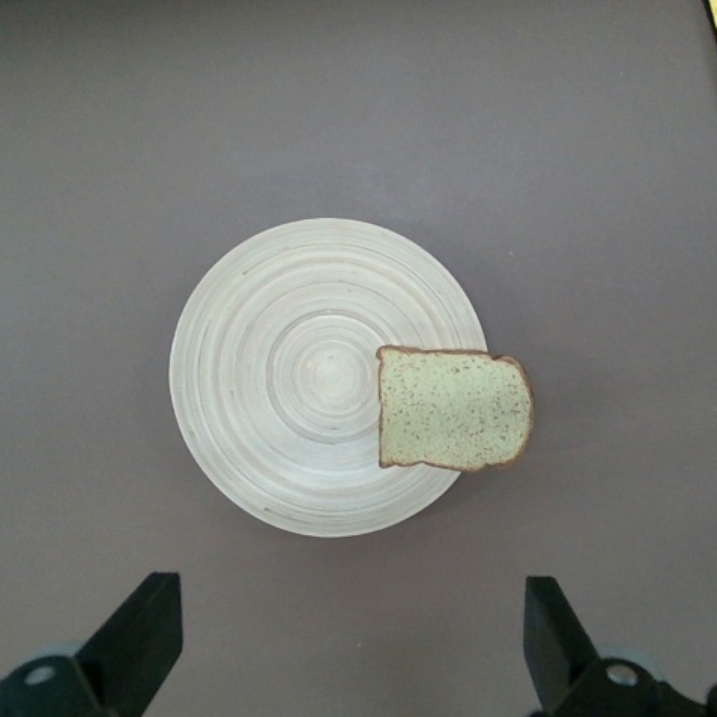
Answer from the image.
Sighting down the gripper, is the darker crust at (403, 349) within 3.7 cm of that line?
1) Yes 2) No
2) No
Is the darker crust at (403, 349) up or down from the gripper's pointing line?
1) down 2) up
2) up
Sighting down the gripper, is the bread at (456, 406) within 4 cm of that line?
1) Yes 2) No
2) No
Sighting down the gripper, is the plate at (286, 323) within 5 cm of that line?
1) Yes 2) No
2) No
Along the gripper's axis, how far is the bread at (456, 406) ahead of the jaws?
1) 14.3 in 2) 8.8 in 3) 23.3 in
1) 14.3 in
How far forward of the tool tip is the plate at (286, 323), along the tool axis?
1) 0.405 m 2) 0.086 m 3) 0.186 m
1) 0.405 m
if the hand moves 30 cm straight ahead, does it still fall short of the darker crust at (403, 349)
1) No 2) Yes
2) Yes
